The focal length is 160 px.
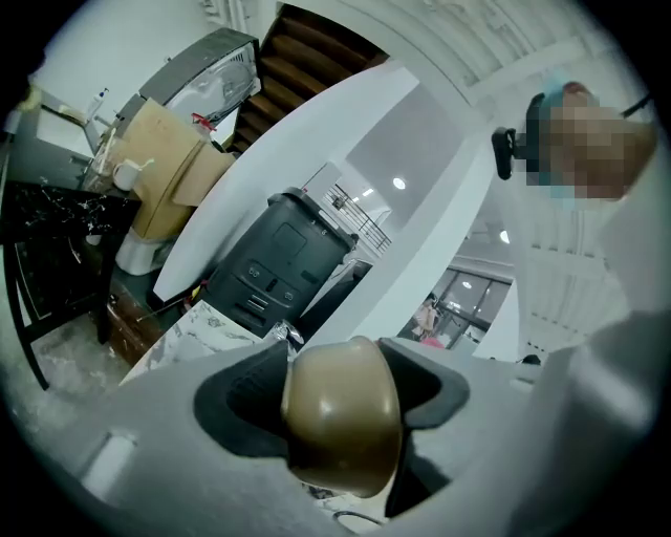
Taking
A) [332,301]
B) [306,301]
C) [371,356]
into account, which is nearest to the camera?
[371,356]

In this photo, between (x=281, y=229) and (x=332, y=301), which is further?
(x=332, y=301)

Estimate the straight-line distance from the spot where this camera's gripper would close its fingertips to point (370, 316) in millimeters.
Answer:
548

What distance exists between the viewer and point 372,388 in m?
0.078

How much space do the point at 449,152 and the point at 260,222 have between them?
13.973 ft

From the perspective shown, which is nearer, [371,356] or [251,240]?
[371,356]

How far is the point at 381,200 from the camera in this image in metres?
5.885

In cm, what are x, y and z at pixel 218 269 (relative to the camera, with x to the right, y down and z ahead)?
(-65.6, 2.3, 78.0)

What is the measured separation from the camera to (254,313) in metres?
0.812

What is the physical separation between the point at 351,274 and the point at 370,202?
560.8 cm

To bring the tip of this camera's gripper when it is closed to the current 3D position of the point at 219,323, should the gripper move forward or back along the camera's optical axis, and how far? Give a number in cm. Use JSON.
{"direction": "forward", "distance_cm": 27.7}

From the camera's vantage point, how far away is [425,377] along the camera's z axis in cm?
6.4

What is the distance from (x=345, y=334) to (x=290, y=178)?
1228 mm

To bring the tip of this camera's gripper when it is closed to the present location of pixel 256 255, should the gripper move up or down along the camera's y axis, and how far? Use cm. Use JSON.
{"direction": "up", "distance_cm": 10.2}

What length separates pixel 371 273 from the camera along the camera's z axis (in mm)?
817

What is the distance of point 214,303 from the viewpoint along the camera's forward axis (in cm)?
73.5

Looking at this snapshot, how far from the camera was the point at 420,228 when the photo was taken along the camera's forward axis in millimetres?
713

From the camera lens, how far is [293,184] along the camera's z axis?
138.1 cm

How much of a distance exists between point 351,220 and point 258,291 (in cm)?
584.5

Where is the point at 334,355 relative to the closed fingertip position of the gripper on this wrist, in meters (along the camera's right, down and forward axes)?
(-0.008, 0.006, -0.015)

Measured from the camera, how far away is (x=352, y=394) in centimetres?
7.5

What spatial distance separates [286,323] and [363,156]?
226.54 inches

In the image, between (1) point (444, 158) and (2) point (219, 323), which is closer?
(2) point (219, 323)

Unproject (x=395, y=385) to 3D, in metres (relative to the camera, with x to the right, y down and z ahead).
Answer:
(0.040, 0.079, 0.085)

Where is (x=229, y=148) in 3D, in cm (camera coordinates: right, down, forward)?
(-164.2, -181.8, 185.8)

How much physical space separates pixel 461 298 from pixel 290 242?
7000 mm

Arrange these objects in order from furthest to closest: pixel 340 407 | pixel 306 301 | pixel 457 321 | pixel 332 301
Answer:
pixel 457 321 → pixel 332 301 → pixel 306 301 → pixel 340 407
